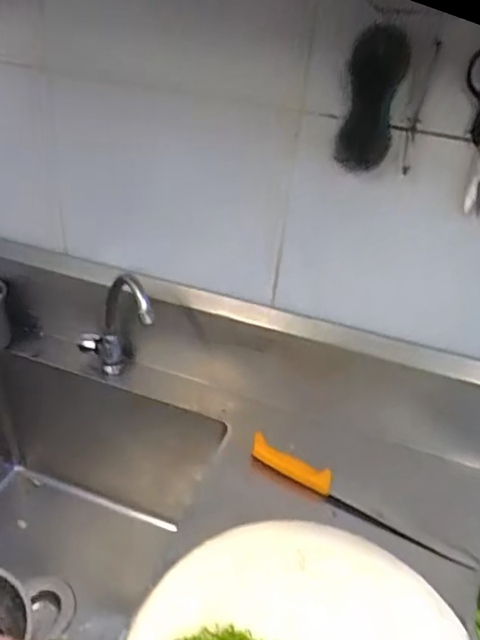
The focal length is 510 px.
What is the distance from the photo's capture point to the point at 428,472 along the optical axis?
805mm

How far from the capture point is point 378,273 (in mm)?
808

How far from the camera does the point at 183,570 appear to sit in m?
0.567

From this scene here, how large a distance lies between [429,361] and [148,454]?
22.21 inches

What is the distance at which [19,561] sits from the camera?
3.660 ft

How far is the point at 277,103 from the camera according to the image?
0.792 metres

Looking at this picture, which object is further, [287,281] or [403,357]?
[287,281]

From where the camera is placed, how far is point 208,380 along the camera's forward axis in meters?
0.912

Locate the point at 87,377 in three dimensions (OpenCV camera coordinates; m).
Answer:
(-0.282, 0.106, 0.944)

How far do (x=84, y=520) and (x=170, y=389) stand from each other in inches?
16.78

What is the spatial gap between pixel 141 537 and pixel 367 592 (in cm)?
71.4

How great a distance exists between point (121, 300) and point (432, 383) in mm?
517

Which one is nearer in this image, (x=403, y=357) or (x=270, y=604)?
(x=270, y=604)

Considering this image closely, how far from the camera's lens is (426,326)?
805 mm

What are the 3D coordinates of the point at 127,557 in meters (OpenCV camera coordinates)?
(-0.253, 0.532, 1.145)

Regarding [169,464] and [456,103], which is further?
[169,464]

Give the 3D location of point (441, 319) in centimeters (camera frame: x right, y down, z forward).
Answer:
(31.1, -0.1, 78.9)

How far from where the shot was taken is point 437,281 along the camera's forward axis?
77.0cm

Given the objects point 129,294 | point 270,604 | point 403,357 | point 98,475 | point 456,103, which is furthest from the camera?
point 98,475

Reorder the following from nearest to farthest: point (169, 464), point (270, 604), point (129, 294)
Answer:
point (270, 604) < point (129, 294) < point (169, 464)

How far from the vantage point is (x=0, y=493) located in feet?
3.560

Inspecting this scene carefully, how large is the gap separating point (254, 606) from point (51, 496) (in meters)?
0.702

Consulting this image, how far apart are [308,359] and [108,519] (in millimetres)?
640
